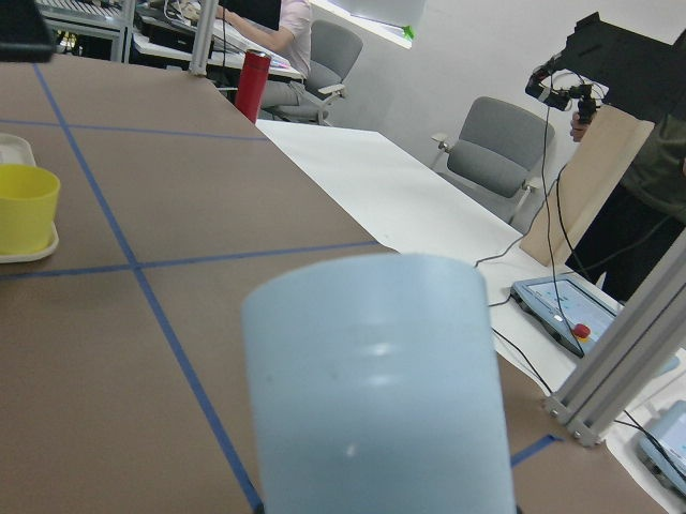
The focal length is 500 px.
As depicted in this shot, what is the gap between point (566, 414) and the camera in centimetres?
57.8

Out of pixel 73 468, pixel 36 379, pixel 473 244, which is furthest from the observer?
pixel 473 244

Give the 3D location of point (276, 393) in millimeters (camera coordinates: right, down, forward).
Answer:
(-24, 49, 174)

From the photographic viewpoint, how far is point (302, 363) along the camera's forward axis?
16.9 cm

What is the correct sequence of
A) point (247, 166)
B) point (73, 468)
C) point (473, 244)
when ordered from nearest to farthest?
point (73, 468) < point (247, 166) < point (473, 244)

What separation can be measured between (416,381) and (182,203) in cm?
64.7

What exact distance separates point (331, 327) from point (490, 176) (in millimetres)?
2577

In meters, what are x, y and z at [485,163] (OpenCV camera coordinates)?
(0.736, -0.482, 2.593)

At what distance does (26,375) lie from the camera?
1.391ft

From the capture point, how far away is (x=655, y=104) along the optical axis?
1.040 metres

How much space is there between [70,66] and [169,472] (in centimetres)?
99.7

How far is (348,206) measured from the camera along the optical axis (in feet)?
3.877

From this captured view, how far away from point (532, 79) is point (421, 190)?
0.406 metres

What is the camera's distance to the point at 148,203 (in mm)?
712

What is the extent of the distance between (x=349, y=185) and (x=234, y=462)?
3.100 ft

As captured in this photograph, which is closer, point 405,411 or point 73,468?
point 405,411

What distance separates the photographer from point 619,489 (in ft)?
1.750

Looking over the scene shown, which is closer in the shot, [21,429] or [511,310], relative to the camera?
[21,429]

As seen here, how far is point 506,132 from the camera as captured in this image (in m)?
2.557

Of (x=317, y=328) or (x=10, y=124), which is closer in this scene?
(x=317, y=328)

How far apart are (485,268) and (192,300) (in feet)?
2.466

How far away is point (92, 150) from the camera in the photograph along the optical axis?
31.16 inches

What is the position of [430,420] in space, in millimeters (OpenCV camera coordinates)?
(28, 54, 161)
